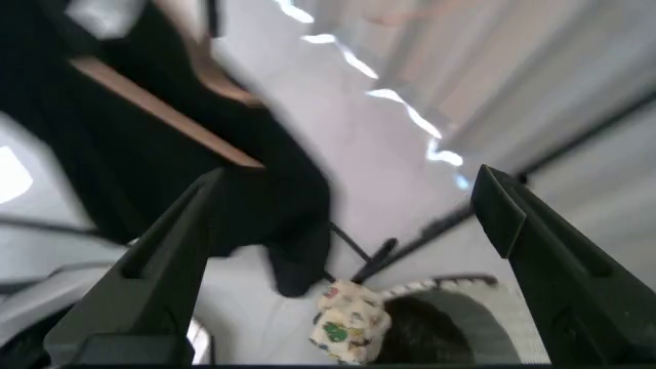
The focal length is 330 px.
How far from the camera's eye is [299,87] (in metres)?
1.40

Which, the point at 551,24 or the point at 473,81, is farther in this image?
the point at 473,81

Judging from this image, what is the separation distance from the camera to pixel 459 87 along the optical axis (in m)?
1.22

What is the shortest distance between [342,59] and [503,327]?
48.27 inches

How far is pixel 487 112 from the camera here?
117.4 cm

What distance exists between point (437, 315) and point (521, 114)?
2.345ft

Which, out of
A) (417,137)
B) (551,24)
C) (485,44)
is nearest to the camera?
(551,24)

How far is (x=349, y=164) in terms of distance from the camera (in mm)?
1307

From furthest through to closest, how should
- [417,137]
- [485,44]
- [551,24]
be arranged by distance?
[417,137], [485,44], [551,24]

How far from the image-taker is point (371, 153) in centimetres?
135.4

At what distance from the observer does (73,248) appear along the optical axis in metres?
0.92

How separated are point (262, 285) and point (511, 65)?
41.46 inches

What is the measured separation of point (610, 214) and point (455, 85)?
0.67 metres

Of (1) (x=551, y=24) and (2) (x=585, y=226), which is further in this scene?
(2) (x=585, y=226)

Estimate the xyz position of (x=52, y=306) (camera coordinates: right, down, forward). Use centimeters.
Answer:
(-57.0, 25.3, 67.5)

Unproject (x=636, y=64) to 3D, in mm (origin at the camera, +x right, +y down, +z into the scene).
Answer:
(772, -302, 815)

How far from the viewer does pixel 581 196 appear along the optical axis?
112.5 cm

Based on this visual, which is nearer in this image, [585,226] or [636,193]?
[636,193]

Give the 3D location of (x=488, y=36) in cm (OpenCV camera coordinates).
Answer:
(51.4, -47.3, 104.3)

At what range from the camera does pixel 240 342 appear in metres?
0.95

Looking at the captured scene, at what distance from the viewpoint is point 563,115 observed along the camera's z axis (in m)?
1.01

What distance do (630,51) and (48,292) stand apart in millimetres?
1455

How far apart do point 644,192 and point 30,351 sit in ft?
5.23
